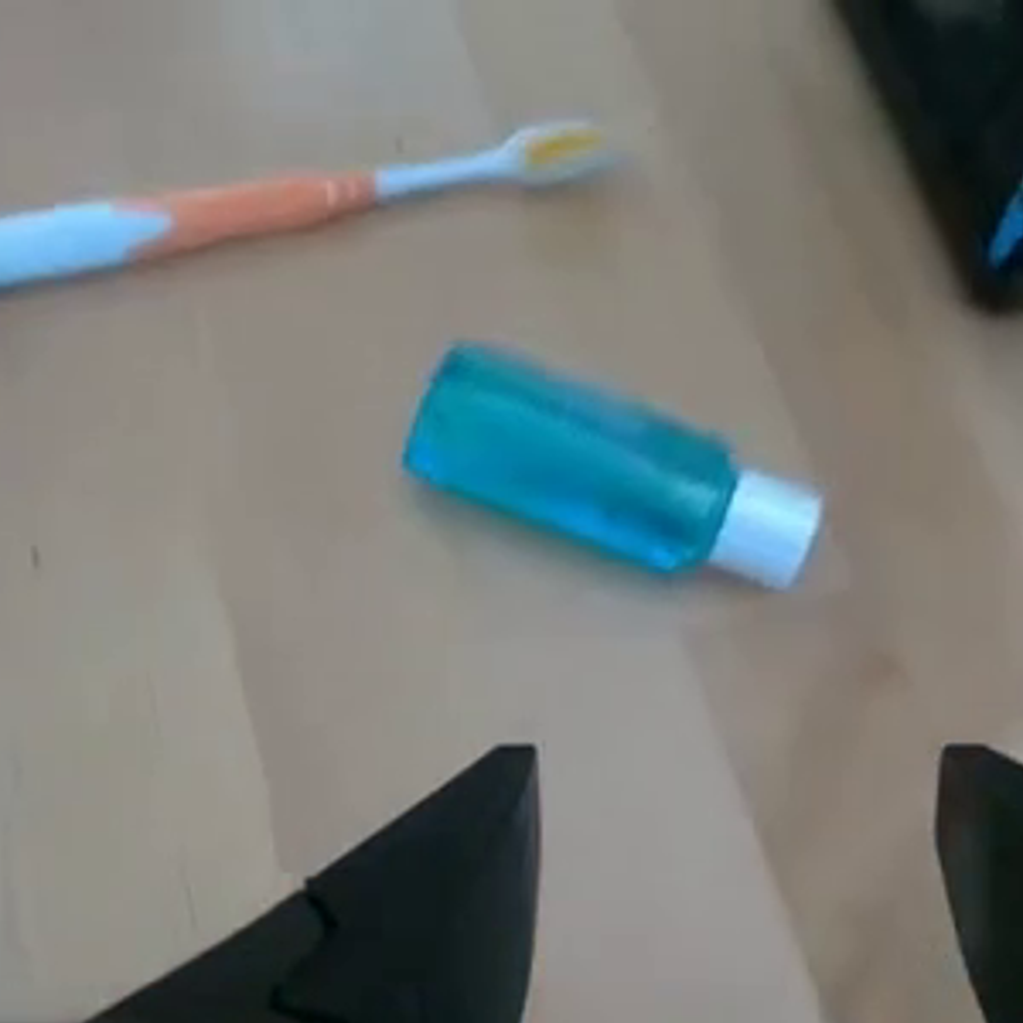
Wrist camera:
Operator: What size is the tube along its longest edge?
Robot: Roughly 0.090 m.
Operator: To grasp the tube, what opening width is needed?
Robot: Roughly 0.034 m.
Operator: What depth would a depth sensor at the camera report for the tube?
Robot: Roughly 0.240 m.
